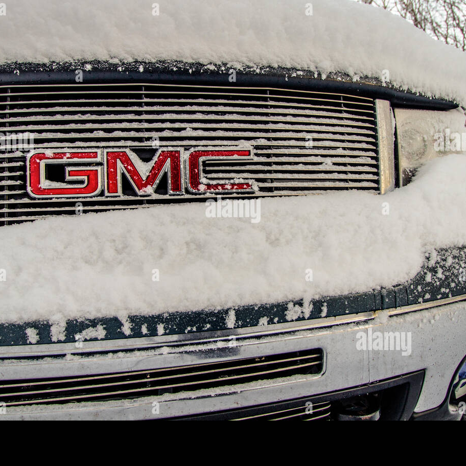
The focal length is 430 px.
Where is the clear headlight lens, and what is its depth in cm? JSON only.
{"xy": [425, 137], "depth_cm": 115.6}
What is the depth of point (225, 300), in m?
0.857
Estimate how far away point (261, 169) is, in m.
0.980
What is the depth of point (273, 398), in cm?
89.0
